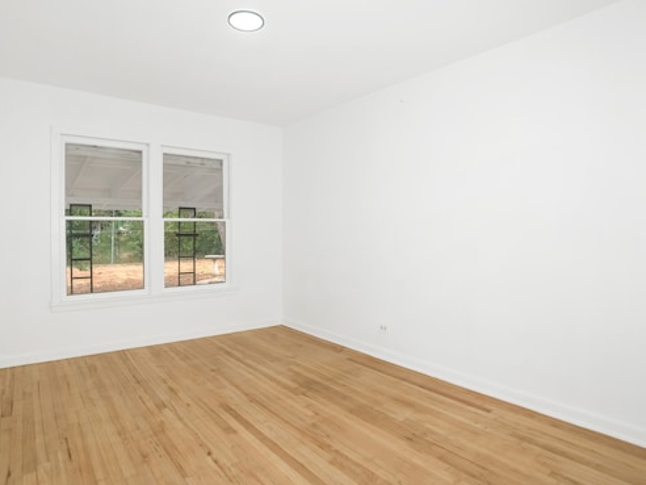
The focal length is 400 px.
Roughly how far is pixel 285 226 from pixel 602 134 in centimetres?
387

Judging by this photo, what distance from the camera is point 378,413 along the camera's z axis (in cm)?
293

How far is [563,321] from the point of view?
2879mm

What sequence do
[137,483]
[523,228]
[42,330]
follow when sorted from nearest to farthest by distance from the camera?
1. [137,483]
2. [523,228]
3. [42,330]

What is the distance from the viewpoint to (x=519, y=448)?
2468mm

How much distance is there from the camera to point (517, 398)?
310 cm

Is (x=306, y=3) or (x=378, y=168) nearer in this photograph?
(x=306, y=3)

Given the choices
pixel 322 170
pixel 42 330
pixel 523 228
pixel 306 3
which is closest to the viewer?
pixel 306 3

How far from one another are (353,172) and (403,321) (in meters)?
1.75

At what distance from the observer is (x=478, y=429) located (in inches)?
106

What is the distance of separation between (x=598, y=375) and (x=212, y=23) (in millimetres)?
3619

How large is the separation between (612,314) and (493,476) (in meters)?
1.34

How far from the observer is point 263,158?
18.2 feet

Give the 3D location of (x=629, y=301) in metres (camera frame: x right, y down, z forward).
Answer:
(1.95, 0.38, 2.59)

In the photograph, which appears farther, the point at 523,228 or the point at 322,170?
the point at 322,170

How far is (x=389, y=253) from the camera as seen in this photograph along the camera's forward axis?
4143 mm

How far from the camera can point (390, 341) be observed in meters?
4.12

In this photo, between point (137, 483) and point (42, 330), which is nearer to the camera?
point (137, 483)

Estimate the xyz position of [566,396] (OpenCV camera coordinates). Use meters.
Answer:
(1.72, 1.09, 2.85)

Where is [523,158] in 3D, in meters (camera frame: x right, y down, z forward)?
(1.52, -0.64, 3.08)

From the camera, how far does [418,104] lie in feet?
12.6

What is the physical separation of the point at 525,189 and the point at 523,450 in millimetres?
1807

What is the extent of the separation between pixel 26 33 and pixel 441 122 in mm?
3422
